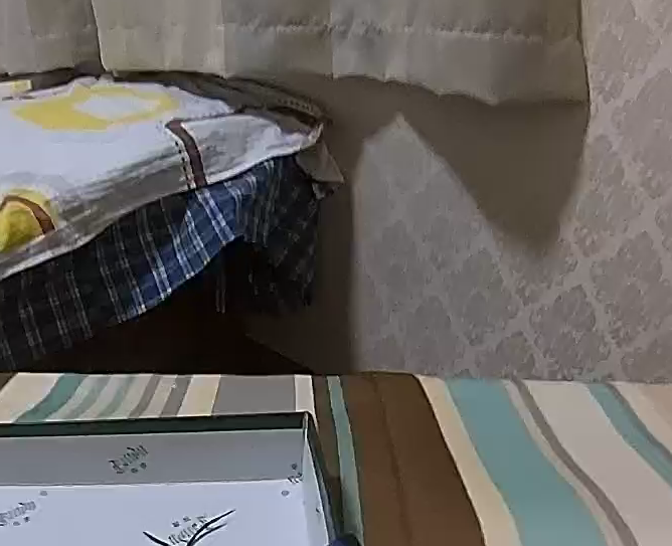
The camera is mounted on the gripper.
Q1. I'd like the distance from the camera to the surface at 46,460. Use millimetres.
A1. 231 mm

Q2. Okay, the surface at 40,309 versus the surface at 452,528: which one's closer to the camera?
A2. the surface at 452,528

Q3. From where this photo was taken, how far away is the surface at 399,276 in millimetres?
A3. 899 mm

